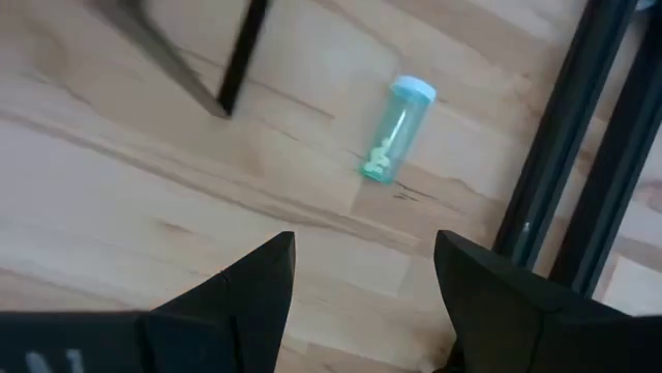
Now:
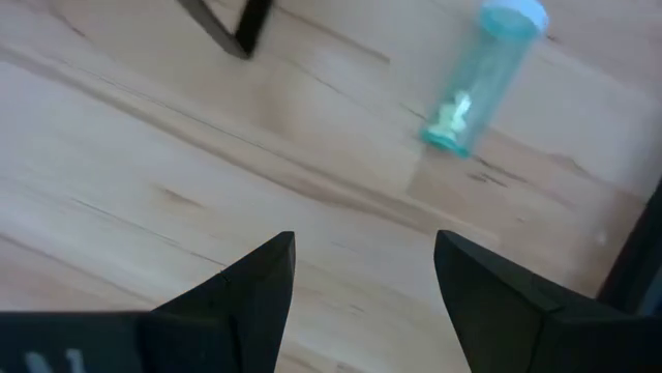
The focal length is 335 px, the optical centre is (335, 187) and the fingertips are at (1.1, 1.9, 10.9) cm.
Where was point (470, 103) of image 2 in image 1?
[391, 147]
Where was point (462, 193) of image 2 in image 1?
[389, 208]
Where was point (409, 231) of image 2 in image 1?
[353, 239]
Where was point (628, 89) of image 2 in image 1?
[492, 133]
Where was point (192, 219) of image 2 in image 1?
[187, 243]
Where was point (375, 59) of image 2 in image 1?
[324, 117]
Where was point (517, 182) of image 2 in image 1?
[427, 198]
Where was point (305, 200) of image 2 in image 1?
[275, 221]
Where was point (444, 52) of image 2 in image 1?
[372, 111]
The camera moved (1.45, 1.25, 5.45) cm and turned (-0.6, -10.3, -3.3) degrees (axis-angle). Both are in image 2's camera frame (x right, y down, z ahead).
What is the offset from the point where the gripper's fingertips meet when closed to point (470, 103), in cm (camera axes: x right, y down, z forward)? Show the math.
Same point in image 1: (391, 147)
Lens distortion: small
Corrected for the turn = (391, 147) rotated by (0.6, 10.3, 3.3) degrees = (458, 147)
Disparity in y = 147 - 103 = 44 px
Pixels from centre = 147 - 187 = -40 px
Depth = (focal length * move down - pixels from centre * move ahead) / disparity = (335 * 1.25 - (-40) * 5.45) / 44 = (418.75 - (-218)) / 44 = 636.75 / 44 = 14.5 cm
Right of the camera = (x - centre x) * depth / focal length = (470 - 335) * 14.5 / 335 = 5.8 cm
Down from the camera = (y - centre y) * depth / focal length = (103 - 187) * 14.5 / 335 = -3.6 cm
Offset = (right, down, depth) - fingertips = (5.8, -3.6, 14.5) - (1.1, 1.9, 10.9) = (4.7, -5.5, 3.6) cm
Is that point where the fingertips would close? no
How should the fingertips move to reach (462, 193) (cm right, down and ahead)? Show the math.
Same point in image 1: (389, 208)
Lens distortion: small, but the point shifts too little to triangulate reliably
Depth by eye: about 15.7 cm
Right of the camera = (x - centre x) * depth / focal length = (462 - 335) * 15.7 / 335 = 6.0 cm
Down from the camera = (y - centre y) * depth / focal length = (193 - 187) * 15.7 / 335 = 0.3 cm
Offset = (right, down, depth) - fingertips = (6.0, 0.3, 15.7) - (1.1, 1.9, 10.9) = (4.9, -1.6, 4.8) cm
Is that point where the fingertips would close? no
